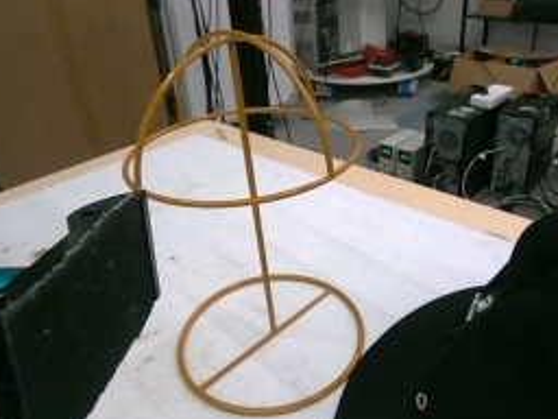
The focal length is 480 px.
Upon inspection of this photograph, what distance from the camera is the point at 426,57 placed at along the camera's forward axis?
130.74 inches

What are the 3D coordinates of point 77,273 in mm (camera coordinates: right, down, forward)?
(-29, 9, 72)

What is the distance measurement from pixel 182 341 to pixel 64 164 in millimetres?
1900

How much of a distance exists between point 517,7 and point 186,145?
2726 mm

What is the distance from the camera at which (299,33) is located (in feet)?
10.17

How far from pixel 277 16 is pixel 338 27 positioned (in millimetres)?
905

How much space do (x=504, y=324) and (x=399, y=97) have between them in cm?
299.4

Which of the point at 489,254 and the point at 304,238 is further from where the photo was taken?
the point at 304,238

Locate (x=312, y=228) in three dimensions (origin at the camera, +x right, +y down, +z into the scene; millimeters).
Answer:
(41, 22, 563)

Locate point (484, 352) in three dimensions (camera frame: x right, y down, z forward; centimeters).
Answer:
(10.1, 7.0, 22.7)

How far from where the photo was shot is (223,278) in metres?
0.50

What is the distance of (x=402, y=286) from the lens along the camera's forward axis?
1.499ft

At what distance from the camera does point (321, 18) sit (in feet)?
10.55

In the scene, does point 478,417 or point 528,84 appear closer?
point 478,417

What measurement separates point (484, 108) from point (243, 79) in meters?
0.89

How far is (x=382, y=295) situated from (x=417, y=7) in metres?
3.46

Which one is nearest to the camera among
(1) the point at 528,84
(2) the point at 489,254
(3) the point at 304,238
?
(2) the point at 489,254

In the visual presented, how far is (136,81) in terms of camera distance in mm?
2123

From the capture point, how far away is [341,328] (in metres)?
0.42

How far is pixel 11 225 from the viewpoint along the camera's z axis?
0.64m

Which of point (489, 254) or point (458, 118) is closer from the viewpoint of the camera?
point (489, 254)

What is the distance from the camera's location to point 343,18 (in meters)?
3.17

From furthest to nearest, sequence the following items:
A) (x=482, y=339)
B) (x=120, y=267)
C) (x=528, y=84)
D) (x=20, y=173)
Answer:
1. (x=528, y=84)
2. (x=20, y=173)
3. (x=482, y=339)
4. (x=120, y=267)
